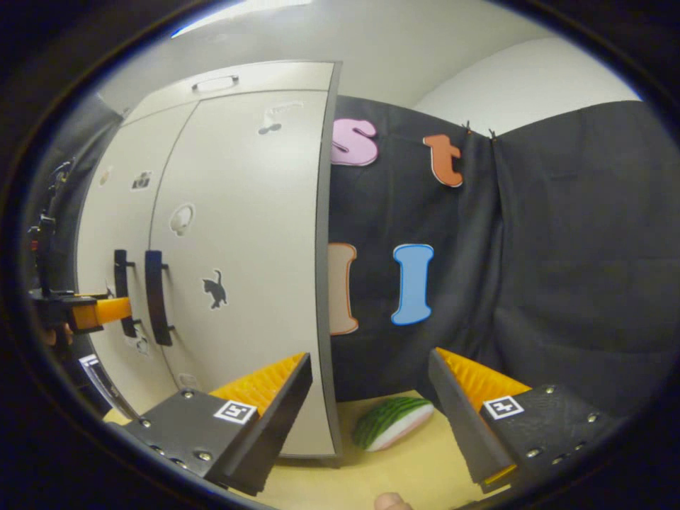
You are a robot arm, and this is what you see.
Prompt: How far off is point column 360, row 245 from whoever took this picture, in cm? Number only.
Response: 73.5

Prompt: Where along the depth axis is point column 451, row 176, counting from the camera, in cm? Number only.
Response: 80.2

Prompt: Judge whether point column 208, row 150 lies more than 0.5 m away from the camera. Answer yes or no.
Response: No.

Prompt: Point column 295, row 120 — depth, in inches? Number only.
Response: 12.4

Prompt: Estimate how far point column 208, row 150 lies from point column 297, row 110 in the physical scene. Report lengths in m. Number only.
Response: 0.168

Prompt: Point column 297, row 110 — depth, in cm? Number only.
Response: 31.8

